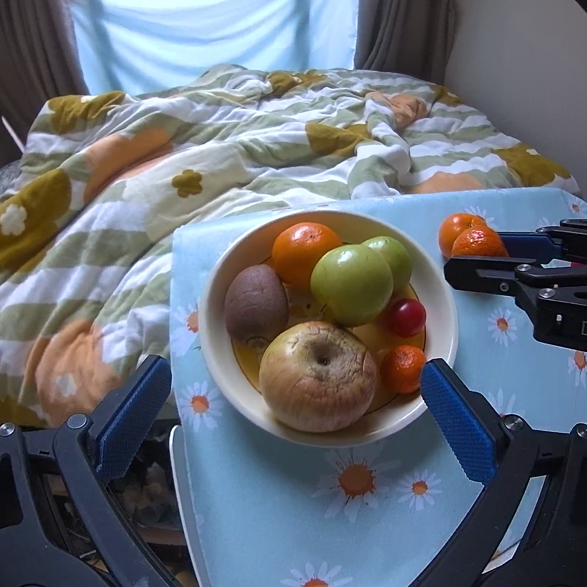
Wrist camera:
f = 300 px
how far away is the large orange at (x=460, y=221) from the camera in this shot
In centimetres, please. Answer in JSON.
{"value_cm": 25.6}
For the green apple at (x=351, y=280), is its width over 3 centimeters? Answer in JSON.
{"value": true}
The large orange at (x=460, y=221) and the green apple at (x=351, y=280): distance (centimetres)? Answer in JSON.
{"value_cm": 16.1}
